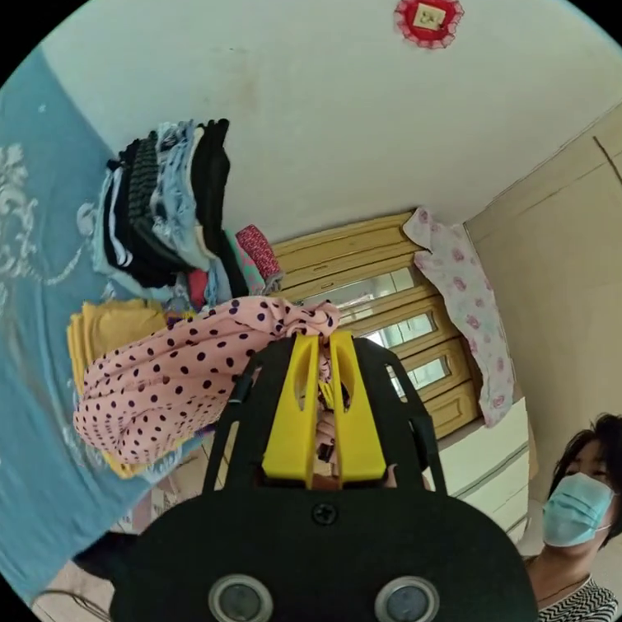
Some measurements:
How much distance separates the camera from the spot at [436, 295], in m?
2.01
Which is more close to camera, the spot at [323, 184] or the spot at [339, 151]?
spot at [339, 151]
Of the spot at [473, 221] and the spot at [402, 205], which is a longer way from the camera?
spot at [473, 221]
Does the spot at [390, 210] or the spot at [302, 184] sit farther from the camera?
spot at [390, 210]
